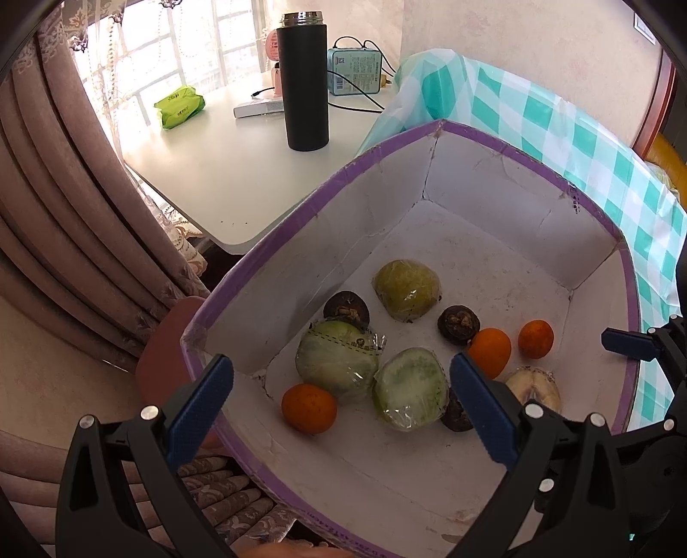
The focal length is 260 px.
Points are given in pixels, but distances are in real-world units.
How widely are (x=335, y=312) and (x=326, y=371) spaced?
53 mm

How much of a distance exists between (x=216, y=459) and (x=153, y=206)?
0.773 meters

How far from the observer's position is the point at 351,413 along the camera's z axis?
197mm

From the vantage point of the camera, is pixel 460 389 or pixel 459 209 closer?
pixel 460 389

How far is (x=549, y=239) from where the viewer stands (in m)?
0.234

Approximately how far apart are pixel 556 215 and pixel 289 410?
320mm

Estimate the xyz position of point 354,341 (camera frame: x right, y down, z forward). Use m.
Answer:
(0.008, 0.040, 0.177)

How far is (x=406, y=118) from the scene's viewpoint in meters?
0.217

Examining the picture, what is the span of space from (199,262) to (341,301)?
81.0 centimetres

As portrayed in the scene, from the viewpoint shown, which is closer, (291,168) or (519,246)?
(519,246)

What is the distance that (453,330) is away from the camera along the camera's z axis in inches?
8.44

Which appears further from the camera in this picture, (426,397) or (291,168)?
(291,168)

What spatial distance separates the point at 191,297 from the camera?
21.10 inches

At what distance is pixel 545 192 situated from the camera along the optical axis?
208mm

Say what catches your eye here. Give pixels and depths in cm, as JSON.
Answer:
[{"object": "black flask", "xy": [306, 84], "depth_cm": 27.3}]

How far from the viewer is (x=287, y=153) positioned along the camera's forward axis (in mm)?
362

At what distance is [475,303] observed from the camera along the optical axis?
244 millimetres

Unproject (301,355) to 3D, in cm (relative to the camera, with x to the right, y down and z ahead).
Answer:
(-3.1, 5.4, 19.0)
